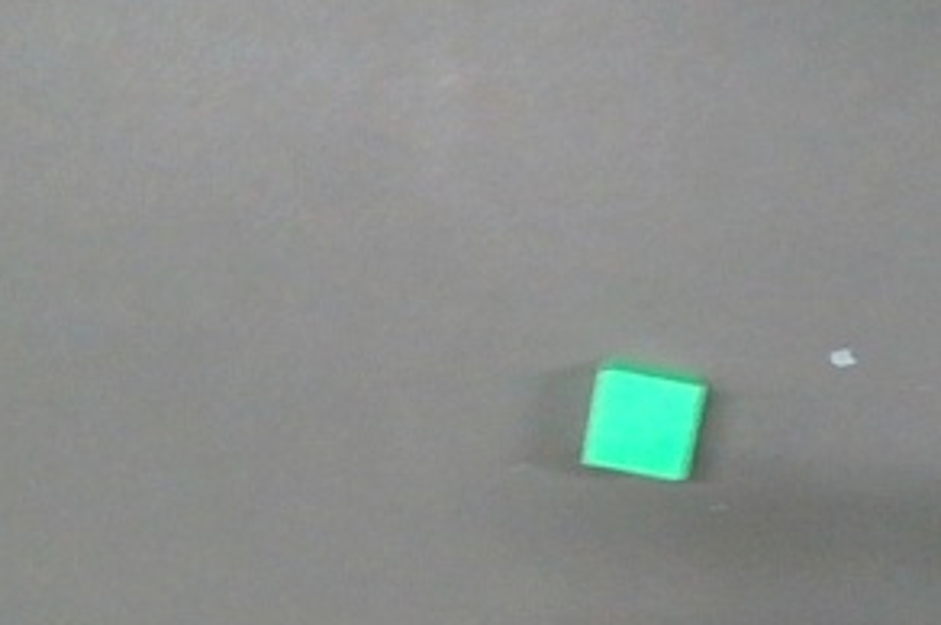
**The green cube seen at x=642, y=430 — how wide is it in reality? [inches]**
roughly 1.6 inches

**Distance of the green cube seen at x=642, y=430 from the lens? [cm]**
Roughly 45.6 centimetres from the viewpoint.

